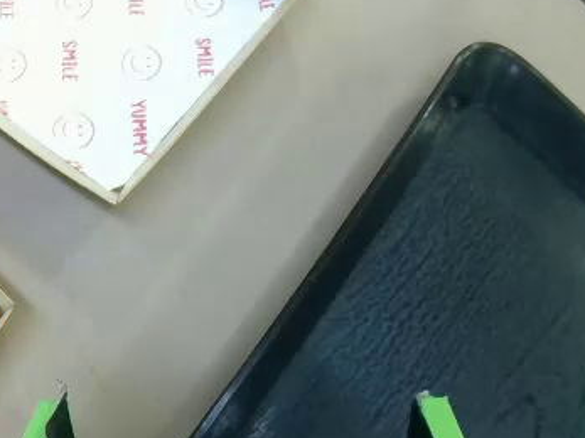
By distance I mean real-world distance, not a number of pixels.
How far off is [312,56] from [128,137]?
95 mm

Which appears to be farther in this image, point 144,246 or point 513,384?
point 513,384

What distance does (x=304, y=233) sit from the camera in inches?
10.43

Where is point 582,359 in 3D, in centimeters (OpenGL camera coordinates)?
(14.8, -6.9, -28.1)

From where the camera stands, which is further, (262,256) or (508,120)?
(508,120)

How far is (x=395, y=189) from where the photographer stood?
0.892ft

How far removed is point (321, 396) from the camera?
0.810 feet

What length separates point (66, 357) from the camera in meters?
0.231

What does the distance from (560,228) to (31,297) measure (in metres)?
0.252

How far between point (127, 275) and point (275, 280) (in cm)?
6.2

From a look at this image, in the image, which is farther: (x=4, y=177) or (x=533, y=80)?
(x=533, y=80)

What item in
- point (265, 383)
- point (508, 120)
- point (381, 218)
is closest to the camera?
point (265, 383)

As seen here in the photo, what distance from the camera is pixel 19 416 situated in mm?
222

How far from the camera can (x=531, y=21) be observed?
1.062ft

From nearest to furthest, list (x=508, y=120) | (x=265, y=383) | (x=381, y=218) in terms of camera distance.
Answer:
(x=265, y=383)
(x=381, y=218)
(x=508, y=120)

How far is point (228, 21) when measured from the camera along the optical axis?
278mm

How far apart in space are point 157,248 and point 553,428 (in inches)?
8.13

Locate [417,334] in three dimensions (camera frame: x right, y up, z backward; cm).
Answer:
(5.5, -5.0, -26.2)

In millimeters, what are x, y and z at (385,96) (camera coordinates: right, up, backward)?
(45, 59, -289)

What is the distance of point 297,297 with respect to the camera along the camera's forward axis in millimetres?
230

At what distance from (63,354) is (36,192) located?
0.227ft

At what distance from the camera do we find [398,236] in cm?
27.0

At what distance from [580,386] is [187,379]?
7.61 inches
